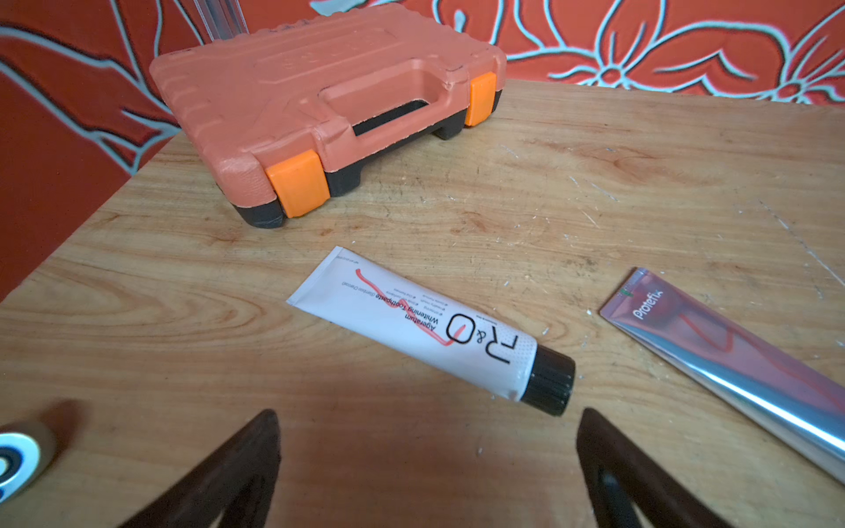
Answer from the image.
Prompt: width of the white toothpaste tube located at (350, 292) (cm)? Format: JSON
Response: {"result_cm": 3.4}

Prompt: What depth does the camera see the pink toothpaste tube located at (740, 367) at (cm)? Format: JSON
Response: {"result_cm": 15.5}

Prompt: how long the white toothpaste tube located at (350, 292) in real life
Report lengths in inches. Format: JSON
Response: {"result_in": 6.2}

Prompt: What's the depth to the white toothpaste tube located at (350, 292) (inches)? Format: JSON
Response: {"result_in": 6.9}

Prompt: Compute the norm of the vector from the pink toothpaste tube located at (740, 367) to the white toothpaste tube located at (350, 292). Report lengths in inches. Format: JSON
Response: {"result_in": 8.4}

